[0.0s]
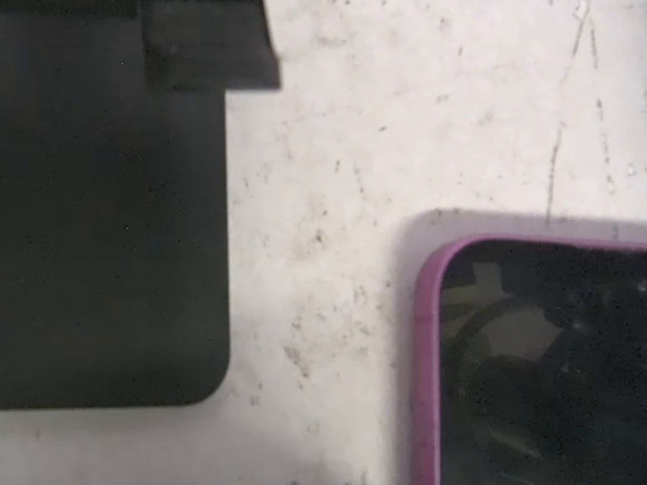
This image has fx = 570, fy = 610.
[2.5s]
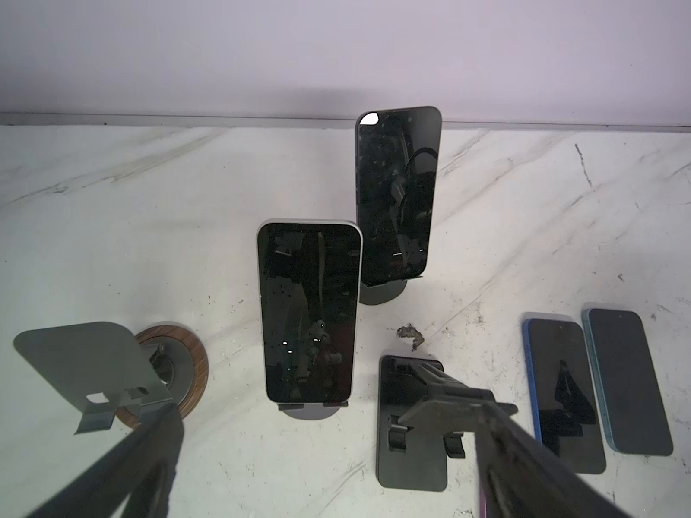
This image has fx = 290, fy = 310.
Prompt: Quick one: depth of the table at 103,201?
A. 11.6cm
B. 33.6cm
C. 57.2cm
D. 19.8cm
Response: B

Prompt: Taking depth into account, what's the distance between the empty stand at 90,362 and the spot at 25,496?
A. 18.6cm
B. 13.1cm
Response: A

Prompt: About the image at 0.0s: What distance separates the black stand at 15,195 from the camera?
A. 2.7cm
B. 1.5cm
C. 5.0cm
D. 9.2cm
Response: D

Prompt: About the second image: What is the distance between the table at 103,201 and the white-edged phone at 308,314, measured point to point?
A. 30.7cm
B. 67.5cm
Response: A

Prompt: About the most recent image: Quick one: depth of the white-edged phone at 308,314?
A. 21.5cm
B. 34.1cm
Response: A

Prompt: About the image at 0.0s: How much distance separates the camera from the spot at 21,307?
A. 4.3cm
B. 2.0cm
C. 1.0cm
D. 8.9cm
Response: D

